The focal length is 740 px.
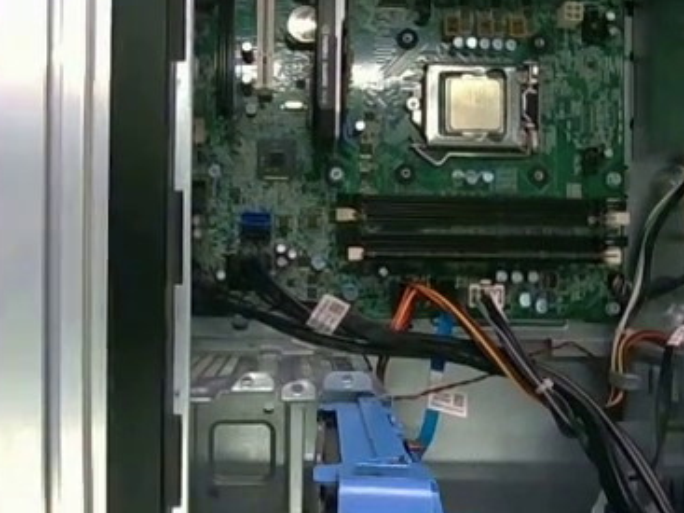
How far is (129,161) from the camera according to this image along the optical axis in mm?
247

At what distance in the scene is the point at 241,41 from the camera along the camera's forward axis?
40.5cm

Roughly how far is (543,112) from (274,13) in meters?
0.16

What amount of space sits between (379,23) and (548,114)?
109 mm

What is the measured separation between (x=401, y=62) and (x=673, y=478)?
0.842 feet

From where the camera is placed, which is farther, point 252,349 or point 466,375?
point 252,349

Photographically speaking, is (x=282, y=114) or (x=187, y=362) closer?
(x=187, y=362)

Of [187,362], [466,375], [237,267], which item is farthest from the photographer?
[237,267]

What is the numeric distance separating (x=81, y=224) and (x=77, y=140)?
0.158 feet

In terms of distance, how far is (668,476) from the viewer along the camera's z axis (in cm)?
35.4

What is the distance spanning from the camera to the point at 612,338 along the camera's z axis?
1.391 feet

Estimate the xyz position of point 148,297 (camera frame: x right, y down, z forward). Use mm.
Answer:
(-65, 14, 246)

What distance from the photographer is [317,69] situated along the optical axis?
0.39m

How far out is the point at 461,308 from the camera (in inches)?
14.58

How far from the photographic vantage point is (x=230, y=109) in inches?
15.98

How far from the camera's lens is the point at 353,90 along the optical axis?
416 mm

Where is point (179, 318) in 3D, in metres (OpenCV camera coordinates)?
(-0.056, 0.021, 0.255)

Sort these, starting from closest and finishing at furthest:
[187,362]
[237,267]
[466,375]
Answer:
[187,362]
[466,375]
[237,267]

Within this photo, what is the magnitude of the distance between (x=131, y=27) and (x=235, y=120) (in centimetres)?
16.0

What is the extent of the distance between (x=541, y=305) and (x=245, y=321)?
165 millimetres

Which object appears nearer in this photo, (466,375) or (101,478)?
(466,375)

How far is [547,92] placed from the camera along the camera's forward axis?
422 mm

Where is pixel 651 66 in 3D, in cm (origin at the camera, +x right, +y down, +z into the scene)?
(17.2, -10.6, 41.5)
